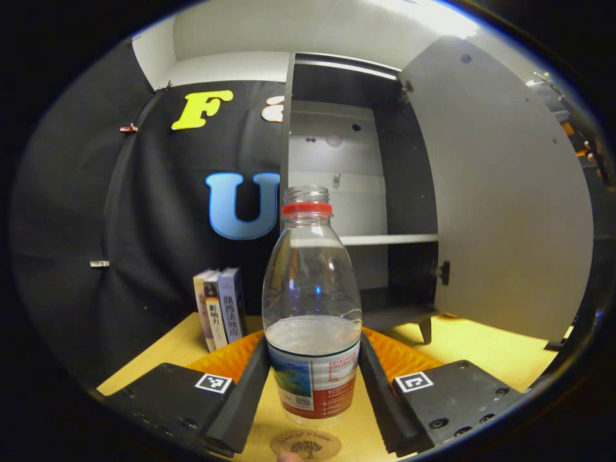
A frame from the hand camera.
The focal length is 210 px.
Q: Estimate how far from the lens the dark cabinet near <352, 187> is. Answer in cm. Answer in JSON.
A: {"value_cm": 66.5}
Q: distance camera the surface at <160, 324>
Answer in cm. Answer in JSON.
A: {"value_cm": 66.0}
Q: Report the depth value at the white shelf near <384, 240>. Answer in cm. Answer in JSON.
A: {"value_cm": 36.7}
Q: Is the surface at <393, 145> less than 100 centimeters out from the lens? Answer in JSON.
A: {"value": true}
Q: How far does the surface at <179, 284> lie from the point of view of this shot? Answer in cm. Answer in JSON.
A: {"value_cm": 69.8}
